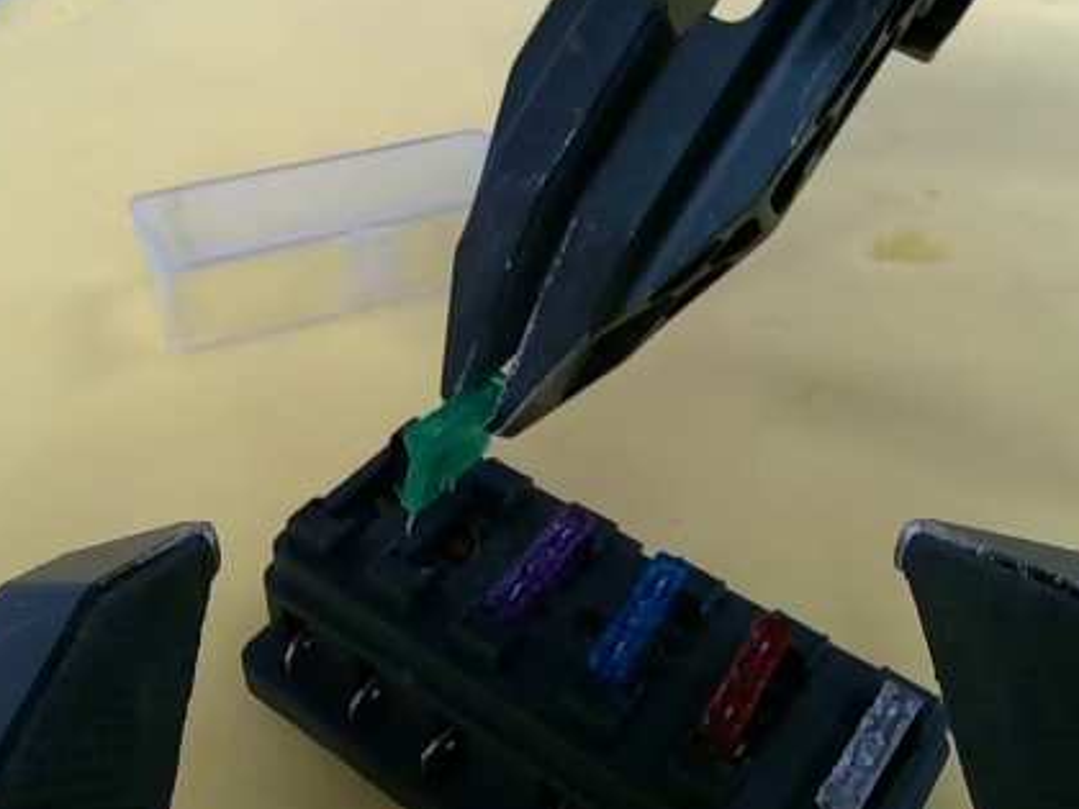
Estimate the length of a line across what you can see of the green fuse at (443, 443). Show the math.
Physical span ≈ 1.8 cm
Edge pixels: (404, 482), (505, 384)
Apparent span = √((505 - 404)² + (482 - 384)²) = 141 px
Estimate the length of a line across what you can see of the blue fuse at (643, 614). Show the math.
Physical span ≈ 1.9 cm
Edge pixels: (603, 681), (677, 560)
Apparent span = √((677 - 603)² + (681 - 560)²) = 142 px
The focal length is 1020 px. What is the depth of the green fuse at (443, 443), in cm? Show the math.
Distance from the camera = focal length · physical span / apparent span = 1020 · 1.8 / 141 = 13.0 cm
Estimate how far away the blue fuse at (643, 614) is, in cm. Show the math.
Distance from the camera = focal length · physical span / apparent span = 1020 · 1.9 / 142 = 13.6 cm
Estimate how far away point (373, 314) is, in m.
0.23
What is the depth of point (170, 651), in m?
0.09
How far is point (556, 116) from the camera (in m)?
0.12
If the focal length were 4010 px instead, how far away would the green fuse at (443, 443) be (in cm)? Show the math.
Distance from the camera = focal length · physical span / apparent span = 4010 · 1.8 / 141 = 51.2 cm
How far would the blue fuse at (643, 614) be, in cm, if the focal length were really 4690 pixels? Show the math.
Distance from the camera = focal length · physical span / apparent span = 4690 · 1.9 / 142 = 62.8 cm
